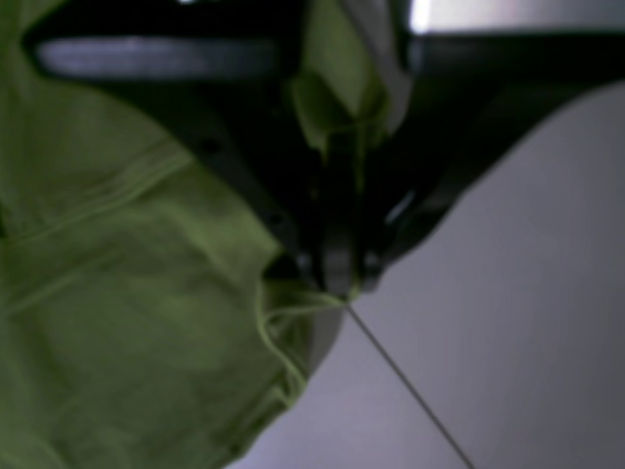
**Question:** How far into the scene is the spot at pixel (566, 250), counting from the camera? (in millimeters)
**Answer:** 115 millimeters

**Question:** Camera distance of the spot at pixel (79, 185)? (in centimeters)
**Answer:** 14.7 centimeters

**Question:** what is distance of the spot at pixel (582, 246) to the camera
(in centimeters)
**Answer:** 11.4 centimeters

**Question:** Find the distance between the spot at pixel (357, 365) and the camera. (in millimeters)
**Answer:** 135 millimeters

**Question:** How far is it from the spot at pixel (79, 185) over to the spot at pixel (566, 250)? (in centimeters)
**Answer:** 18.5 centimeters

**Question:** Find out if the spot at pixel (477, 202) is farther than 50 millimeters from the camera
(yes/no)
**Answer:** Yes

